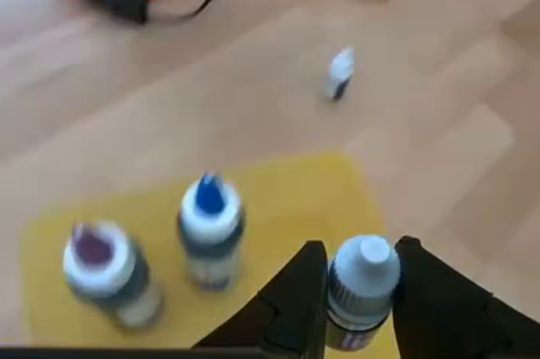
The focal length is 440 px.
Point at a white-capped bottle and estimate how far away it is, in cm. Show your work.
Location: (110, 279)
Endpoints: (87, 300), (138, 250)
Size in the image = sqrt((138 - 87)**2 + (300 - 250)**2) = 71 px
Actual size ~ 3.0 cm
Depth = focal length * actual size / size in the image = 440 * 3.0 / 71 = 18.6 cm
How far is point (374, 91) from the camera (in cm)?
39.3
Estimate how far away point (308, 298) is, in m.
0.073
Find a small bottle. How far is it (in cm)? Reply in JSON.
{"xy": [363, 265], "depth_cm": 8.9}
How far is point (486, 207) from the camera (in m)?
0.354
